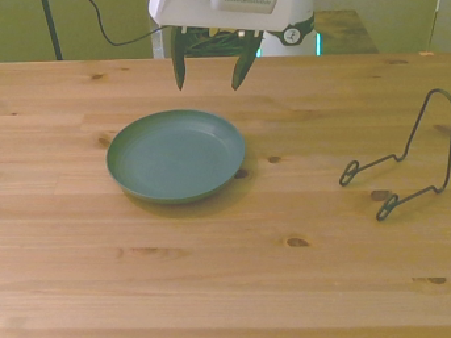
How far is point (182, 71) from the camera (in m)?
0.720
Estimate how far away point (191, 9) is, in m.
0.673
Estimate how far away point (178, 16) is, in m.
0.671
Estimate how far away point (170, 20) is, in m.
0.671
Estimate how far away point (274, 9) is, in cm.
71.4
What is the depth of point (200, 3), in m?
0.673
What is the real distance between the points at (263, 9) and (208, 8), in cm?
8.1
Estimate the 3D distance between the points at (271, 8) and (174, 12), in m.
0.139
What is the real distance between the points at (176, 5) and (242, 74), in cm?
15.4
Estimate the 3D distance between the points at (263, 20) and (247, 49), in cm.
4.9
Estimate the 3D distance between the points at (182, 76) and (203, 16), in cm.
9.4
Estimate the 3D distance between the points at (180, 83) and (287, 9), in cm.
18.1
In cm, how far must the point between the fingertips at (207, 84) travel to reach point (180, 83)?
4.7
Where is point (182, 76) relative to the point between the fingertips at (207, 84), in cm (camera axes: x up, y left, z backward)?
1.0, 3.5, 3.3
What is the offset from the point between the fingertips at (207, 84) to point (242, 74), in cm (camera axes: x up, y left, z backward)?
1.5, -5.2, 0.1
